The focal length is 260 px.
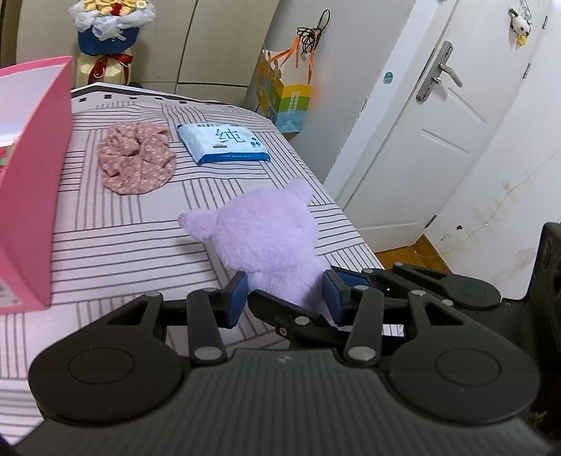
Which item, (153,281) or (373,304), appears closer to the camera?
(373,304)

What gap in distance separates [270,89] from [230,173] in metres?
0.56

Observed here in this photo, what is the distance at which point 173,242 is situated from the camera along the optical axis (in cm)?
23.2

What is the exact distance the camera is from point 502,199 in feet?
3.39

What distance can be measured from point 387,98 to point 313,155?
12.02 inches

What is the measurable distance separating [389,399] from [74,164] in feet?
1.18

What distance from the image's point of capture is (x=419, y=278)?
0.15 metres

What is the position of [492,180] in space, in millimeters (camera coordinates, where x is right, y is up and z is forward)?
(1136, 196, 1073)

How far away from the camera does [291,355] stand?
60mm

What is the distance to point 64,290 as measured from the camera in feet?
0.49

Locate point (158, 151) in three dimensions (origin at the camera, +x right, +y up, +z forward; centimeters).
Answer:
(-14.4, 7.5, 27.2)

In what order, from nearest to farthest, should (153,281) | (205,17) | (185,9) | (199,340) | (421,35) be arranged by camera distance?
(199,340) < (153,281) < (421,35) < (185,9) < (205,17)

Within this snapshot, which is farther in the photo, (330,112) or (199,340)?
(330,112)

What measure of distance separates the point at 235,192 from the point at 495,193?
4.681 feet

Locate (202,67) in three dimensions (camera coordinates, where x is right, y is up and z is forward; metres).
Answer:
(-0.335, 0.619, 0.926)

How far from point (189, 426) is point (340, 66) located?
2.724ft

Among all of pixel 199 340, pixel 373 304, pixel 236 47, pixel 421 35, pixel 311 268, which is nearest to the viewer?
pixel 199 340

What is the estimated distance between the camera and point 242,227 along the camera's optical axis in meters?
0.17

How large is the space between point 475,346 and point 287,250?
123mm

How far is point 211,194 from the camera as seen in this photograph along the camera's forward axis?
0.976ft

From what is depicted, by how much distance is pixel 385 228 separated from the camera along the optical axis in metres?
1.20

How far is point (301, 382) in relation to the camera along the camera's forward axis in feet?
0.17

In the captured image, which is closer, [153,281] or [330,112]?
[153,281]
